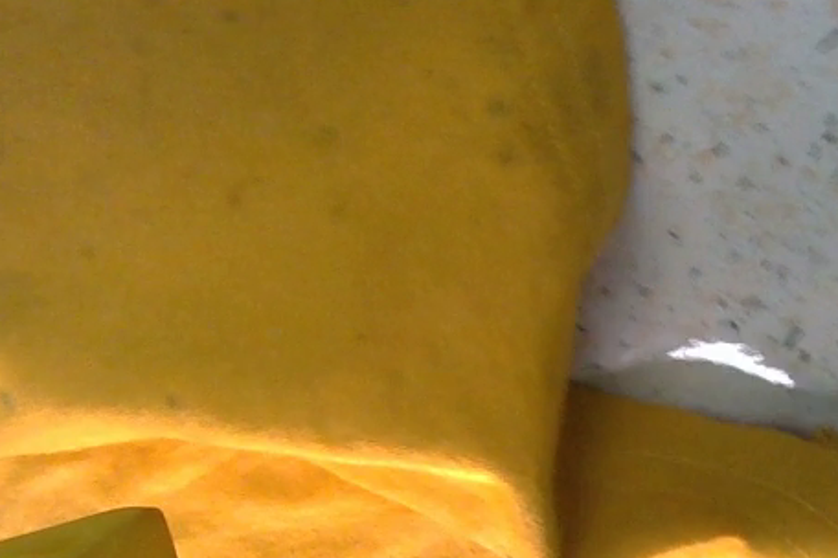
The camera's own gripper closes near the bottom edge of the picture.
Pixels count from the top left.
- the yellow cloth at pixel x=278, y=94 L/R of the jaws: left
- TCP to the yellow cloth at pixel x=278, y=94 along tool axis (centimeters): 6
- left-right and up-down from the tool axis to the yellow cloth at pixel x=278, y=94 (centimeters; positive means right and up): [-4, 5]
